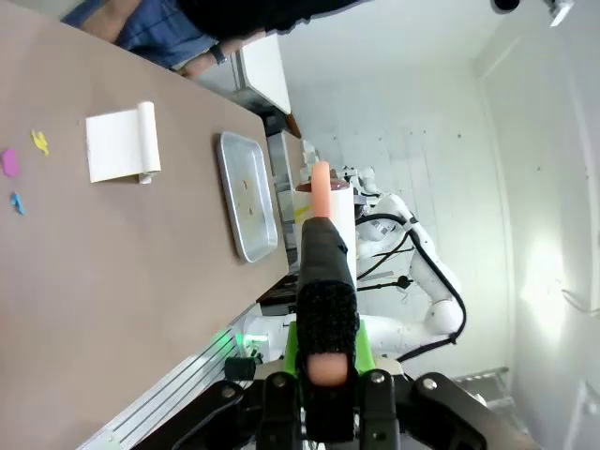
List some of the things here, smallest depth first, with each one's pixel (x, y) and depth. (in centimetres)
- blue clip: [15, 200]; 30.4 cm
- yellow clip: [39, 140]; 34.5 cm
- white paper roll: [150, 157]; 45.6 cm
- metal tray: [244, 172]; 101.0 cm

